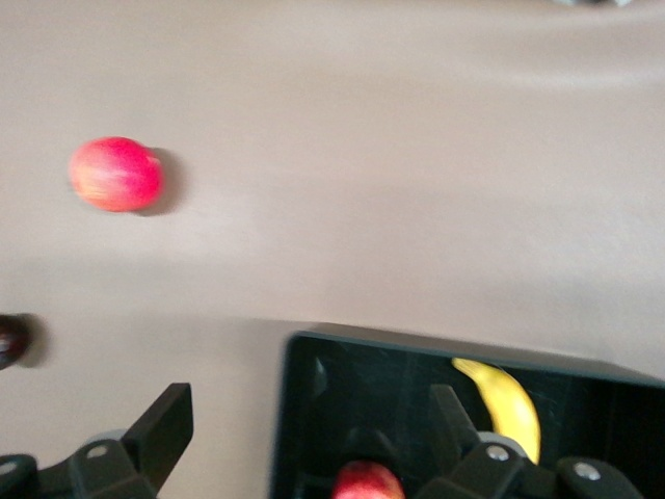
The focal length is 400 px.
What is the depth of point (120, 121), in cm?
44.5
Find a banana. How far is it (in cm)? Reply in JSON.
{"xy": [513, 415], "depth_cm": 36.2}
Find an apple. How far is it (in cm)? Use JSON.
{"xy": [361, 478], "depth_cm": 36.4}
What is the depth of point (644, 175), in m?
0.387
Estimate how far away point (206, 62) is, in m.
0.435
